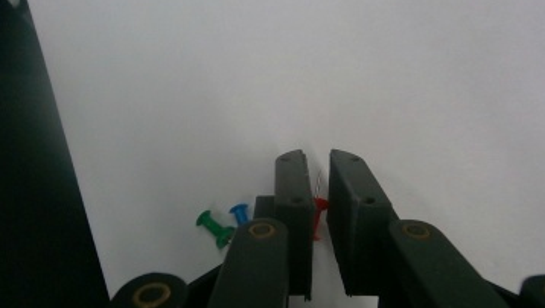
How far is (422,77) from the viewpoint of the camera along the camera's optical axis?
0.405 ft

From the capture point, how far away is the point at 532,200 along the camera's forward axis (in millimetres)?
108

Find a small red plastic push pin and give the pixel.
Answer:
(317, 214)

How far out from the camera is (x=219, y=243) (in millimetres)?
117

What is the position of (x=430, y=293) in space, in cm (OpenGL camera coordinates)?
(2.6, -2.3, -5.2)

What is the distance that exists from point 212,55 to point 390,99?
0.239 feet

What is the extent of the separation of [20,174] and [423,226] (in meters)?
0.154

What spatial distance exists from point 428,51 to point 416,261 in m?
0.095

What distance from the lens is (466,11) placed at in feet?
0.419

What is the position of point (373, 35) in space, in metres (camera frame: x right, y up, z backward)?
(0.040, 0.046, -0.130)

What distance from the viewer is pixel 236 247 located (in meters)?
0.067

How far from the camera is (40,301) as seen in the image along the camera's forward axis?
0.126 metres

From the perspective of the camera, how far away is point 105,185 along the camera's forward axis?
0.130 meters

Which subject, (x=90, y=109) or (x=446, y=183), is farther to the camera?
(x=90, y=109)

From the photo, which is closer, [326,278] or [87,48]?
[326,278]

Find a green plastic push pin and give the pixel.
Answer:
[215, 227]

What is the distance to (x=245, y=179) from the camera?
0.123 m

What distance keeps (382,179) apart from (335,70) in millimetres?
45

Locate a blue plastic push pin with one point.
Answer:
(239, 211)

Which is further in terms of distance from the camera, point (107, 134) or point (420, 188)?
point (107, 134)
